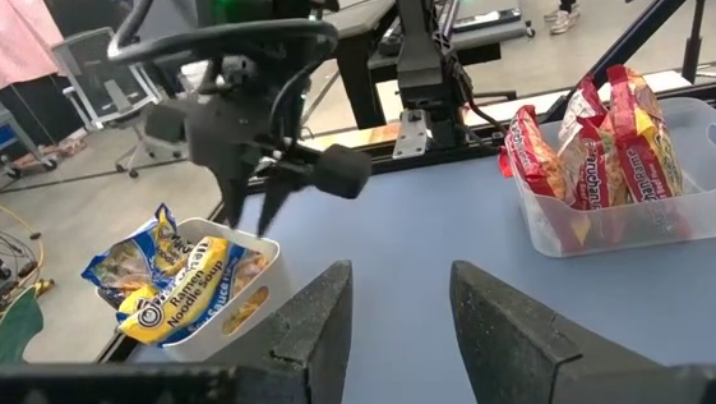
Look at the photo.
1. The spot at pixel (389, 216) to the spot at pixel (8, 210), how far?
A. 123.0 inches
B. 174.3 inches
B
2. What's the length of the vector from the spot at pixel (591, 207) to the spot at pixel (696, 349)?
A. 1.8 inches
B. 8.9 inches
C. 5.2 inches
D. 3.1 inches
C
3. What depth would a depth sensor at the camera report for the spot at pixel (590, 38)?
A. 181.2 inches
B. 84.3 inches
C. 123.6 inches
C
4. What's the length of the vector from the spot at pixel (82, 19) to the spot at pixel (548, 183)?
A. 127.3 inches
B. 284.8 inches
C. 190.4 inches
C
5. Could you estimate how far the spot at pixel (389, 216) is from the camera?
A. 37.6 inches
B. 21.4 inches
B
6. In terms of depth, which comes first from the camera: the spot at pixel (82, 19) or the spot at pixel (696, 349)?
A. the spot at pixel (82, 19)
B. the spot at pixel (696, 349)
B
